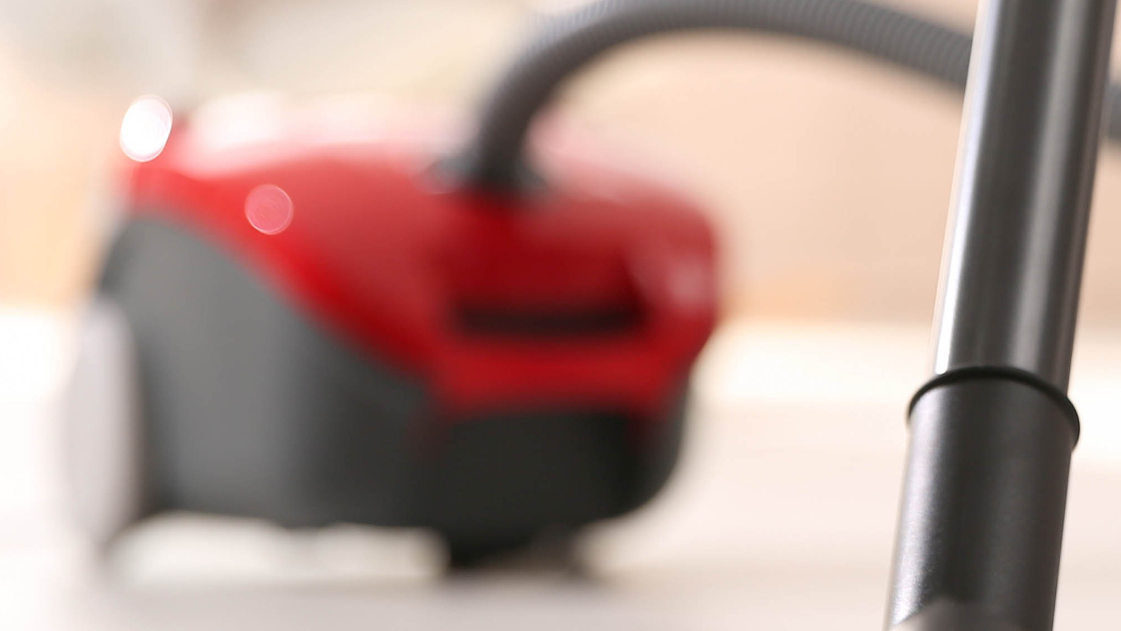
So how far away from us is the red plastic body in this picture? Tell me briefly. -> I'd say 2.24 metres.
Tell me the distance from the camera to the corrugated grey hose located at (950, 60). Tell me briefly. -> Around 2.19 metres.
